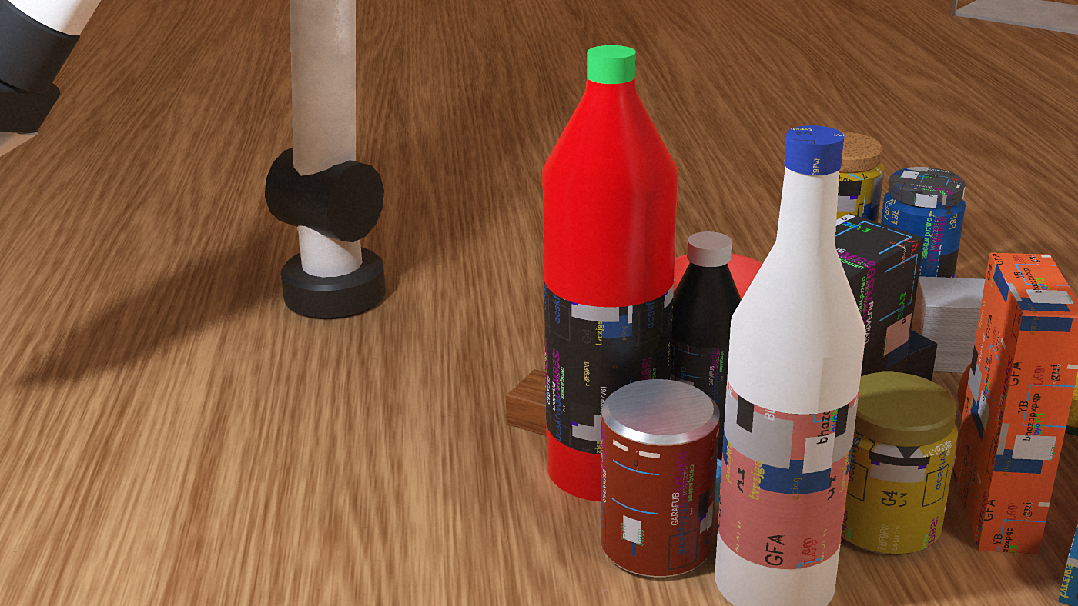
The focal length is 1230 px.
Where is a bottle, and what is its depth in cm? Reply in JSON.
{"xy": [791, 397], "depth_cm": 68.6}
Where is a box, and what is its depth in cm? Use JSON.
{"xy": [1017, 401], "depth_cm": 76.0}
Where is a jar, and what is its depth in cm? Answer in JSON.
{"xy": [899, 464], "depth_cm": 77.3}
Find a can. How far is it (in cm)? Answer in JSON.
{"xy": [658, 477], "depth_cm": 75.5}
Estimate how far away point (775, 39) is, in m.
1.929
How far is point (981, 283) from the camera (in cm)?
102.7
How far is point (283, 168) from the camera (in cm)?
109.4
